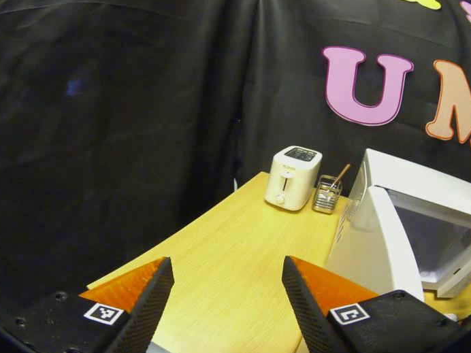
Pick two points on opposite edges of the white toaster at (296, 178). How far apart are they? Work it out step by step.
Physical size: about 13.6 cm
Endpoints: (269, 171), (314, 184)
Apparent size = sqrt((314 - 269)^2 + (184 - 171)^2) = 47 px
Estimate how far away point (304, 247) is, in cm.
45.8
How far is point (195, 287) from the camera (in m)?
0.325
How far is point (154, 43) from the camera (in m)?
0.439
